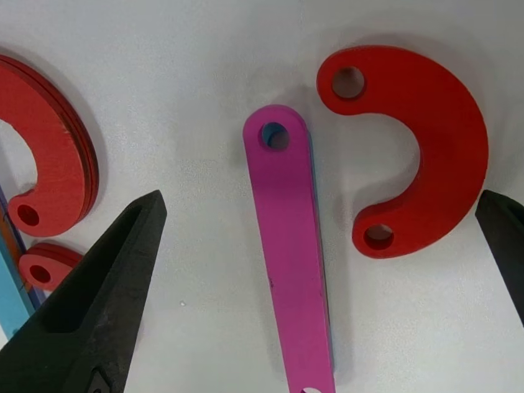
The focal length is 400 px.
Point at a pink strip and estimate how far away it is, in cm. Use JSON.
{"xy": [280, 166], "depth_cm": 12.6}
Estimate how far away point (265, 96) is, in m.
0.127
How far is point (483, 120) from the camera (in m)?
0.117
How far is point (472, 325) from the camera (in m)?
0.151
